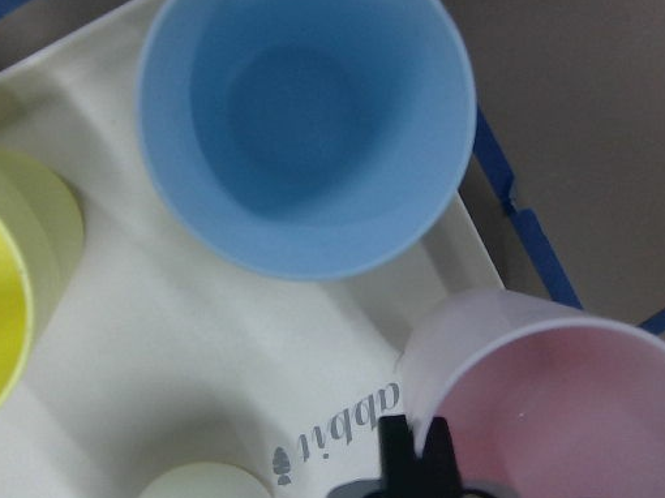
Input: Depth order question: does the spot at (309,101) come after the spot at (643,485) going away from the camera? Reply YES or NO.
Output: YES
Input: For this image, determine the depth of the spot at (395,420). Measure in centimetres.
Output: 15.4 centimeters
Input: How far does the camera sit from the spot at (84,400) (centimetres)?
Output: 25.8 centimeters
Input: Distance from camera to the spot at (123,31): does it exceed 43 centimeters? Reply YES or NO.
Output: NO
Input: How far is the spot at (616,260) from me, looking through this camera (centimetres)?
Output: 28.8 centimeters
Input: Camera-to-spot at (566,291) range (centimetres)?
Output: 28.7 centimeters
